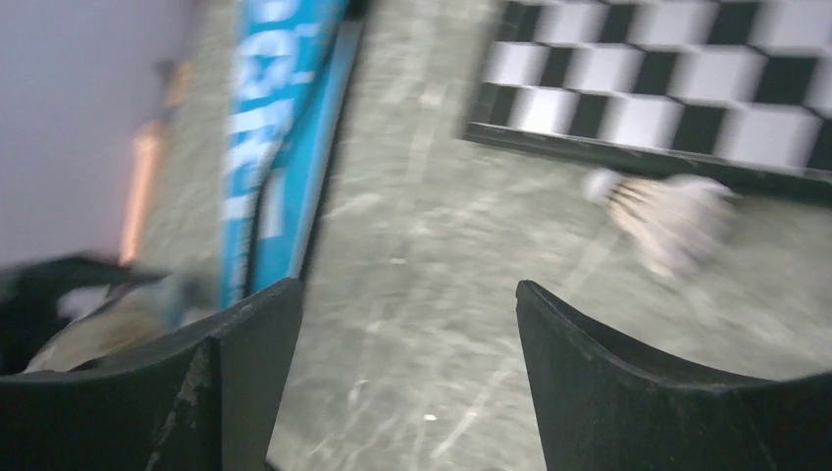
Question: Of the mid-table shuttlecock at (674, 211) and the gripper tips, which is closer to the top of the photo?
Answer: the mid-table shuttlecock at (674, 211)

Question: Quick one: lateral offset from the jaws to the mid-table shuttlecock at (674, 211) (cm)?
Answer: 15.4 centimetres right

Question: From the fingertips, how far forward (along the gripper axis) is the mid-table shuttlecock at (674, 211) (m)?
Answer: roughly 0.090 metres

